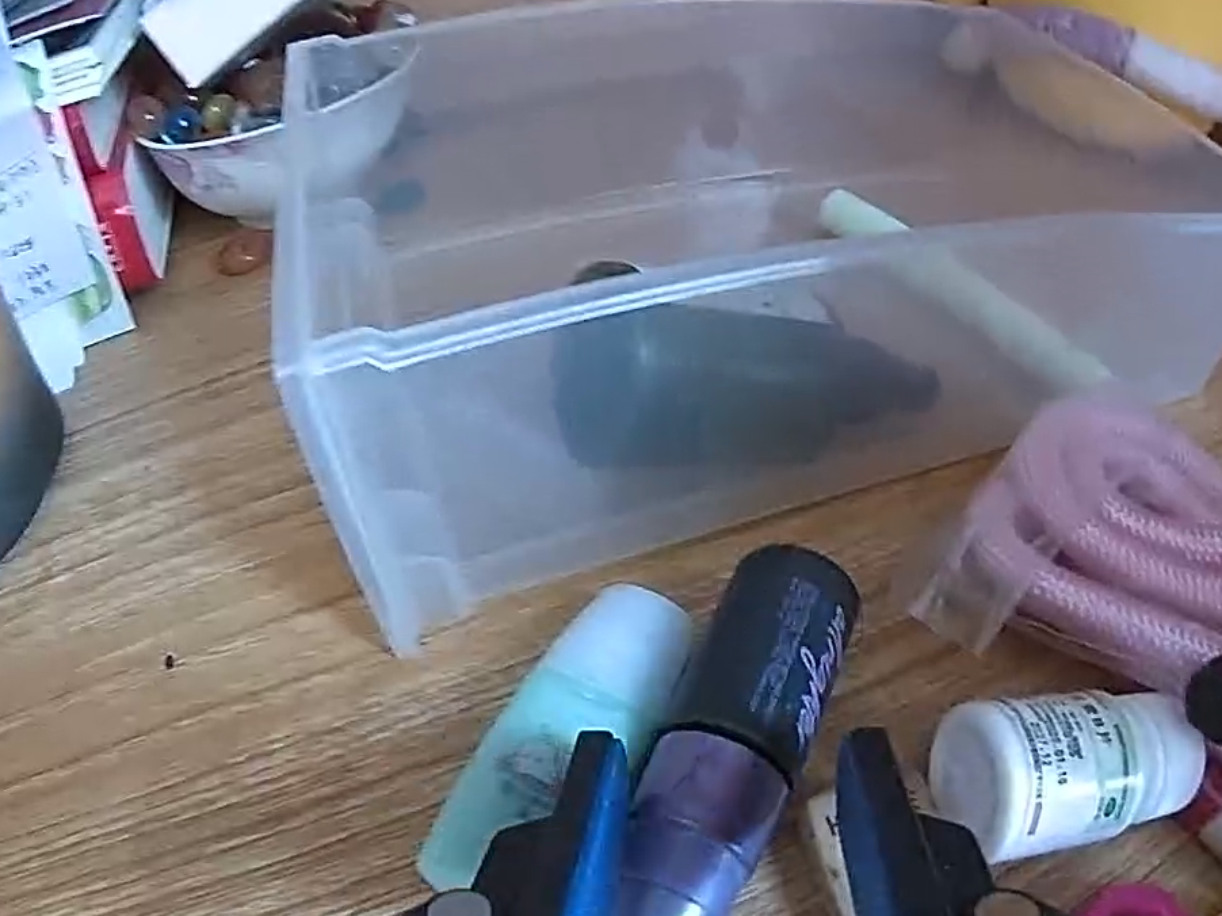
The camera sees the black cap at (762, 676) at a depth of fourteen centimetres.
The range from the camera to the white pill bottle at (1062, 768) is thirteen centimetres.
